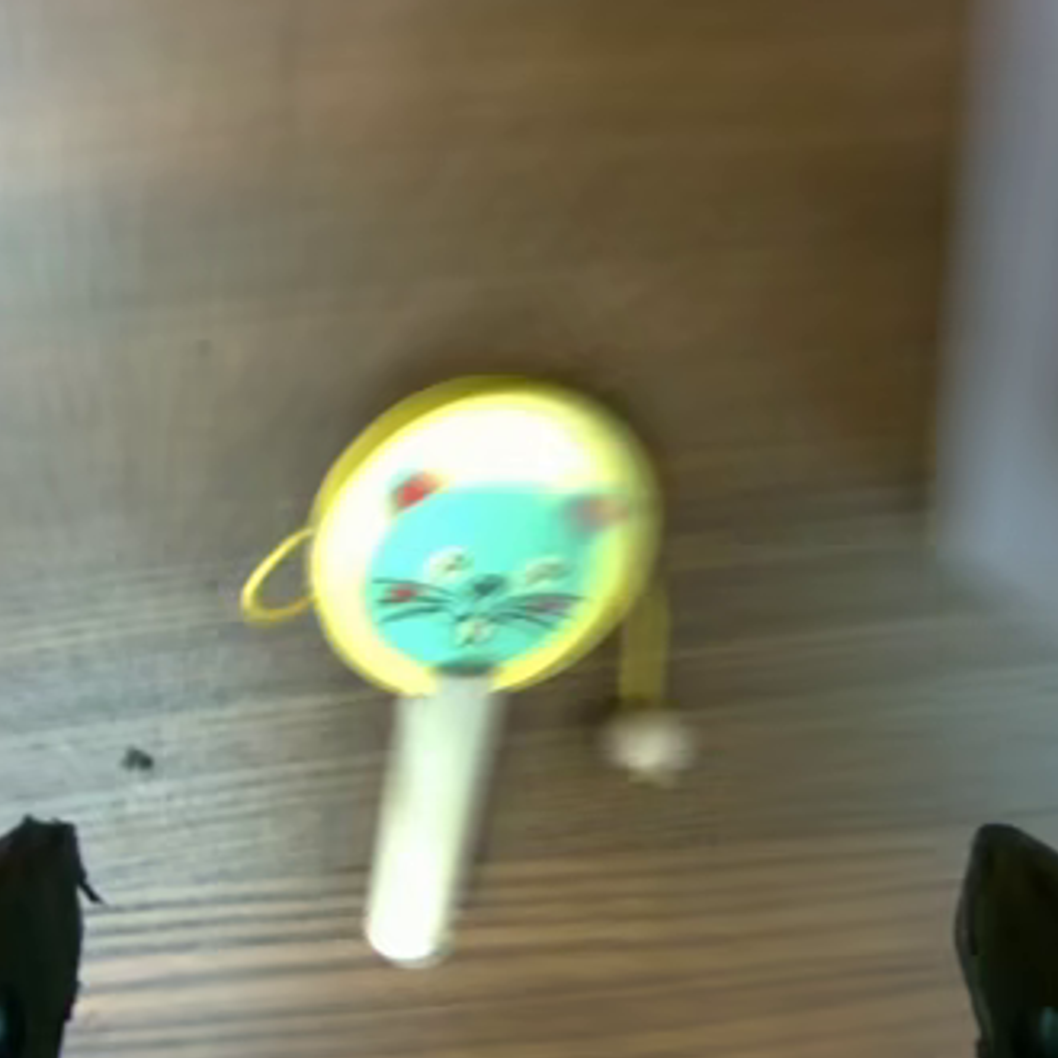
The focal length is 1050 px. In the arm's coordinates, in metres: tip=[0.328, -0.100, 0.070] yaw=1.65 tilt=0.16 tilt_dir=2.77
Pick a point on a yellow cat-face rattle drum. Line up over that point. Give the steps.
Yellow cat-face rattle drum: at (485, 511)
Spot straight below the gripper: (492, 606)
Error right in the picture ≈ -0.001 m
Error up in the picture ≈ 0.016 m
Picture right, in the arm's axes = (cos(yaw), sin(yaw)) = (cos(1.65), sin(1.65)) = (-0.079, 0.997)
Picture up, in the arm's axes = (-sin(yaw), cos(yaw)) = (-0.997, -0.079)
Move = error right × picture right + error up × picture up = -0.001 × (-0.079, 0.997) + 0.016 × (-0.997, -0.079) = (-0.016, -0.002) m
Goal = tip + move = (0.328, -0.100) + (-0.016, -0.002) = (0.312, -0.102) m
Distance to move = √((-0.016)² + (-0.002)²) = 0.016 m
Lined up before the move (within 0.02 m)? 0.016 < 0.02, so yes
